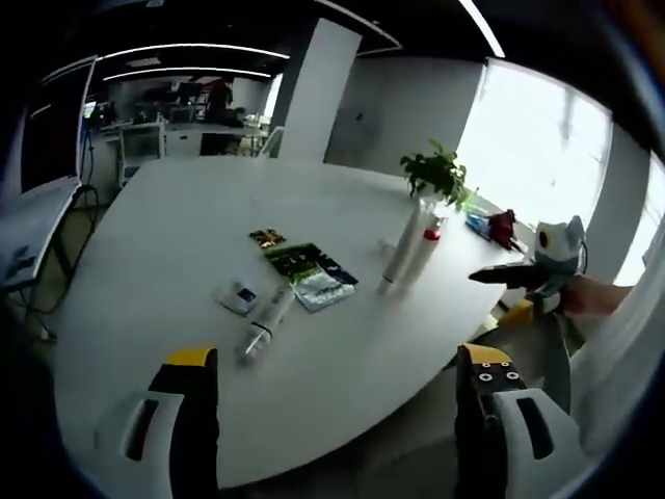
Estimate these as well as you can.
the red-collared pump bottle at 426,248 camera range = 36.3 centimetres.
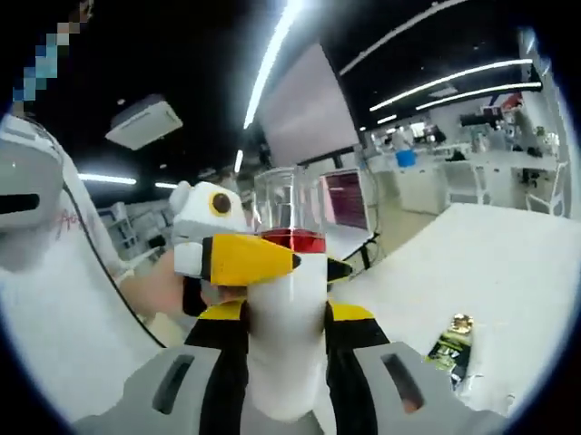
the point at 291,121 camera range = 66.9 centimetres.
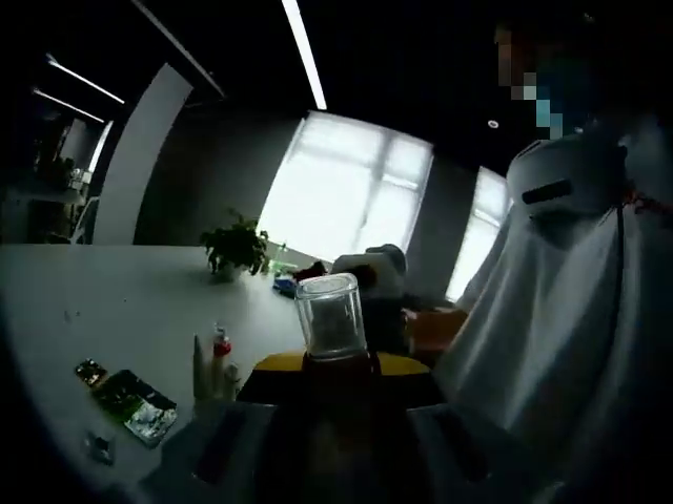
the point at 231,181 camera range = 259.1 centimetres.
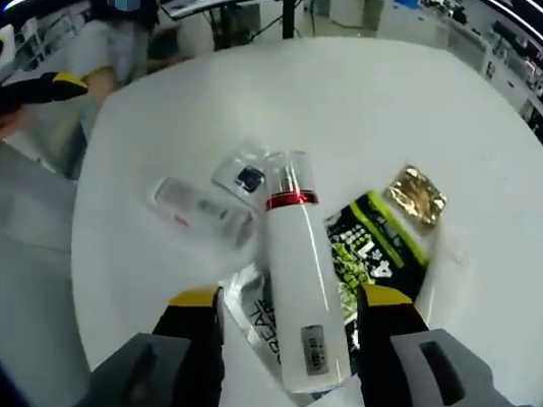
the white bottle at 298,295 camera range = 11.3 centimetres.
